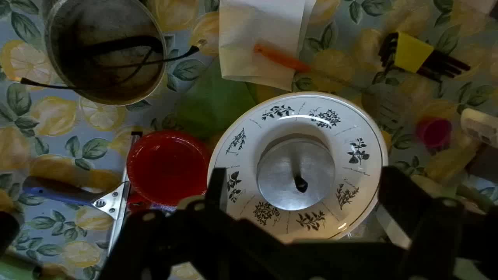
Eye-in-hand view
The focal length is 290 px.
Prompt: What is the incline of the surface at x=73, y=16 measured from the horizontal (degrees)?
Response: approx. 81°

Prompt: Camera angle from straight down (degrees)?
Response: approx. 23°

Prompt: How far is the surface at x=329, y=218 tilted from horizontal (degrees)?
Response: approx. 46°

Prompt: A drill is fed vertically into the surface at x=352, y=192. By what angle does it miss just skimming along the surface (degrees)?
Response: approx. 55°

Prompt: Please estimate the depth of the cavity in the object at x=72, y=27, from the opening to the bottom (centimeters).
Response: approx. 5.1 cm

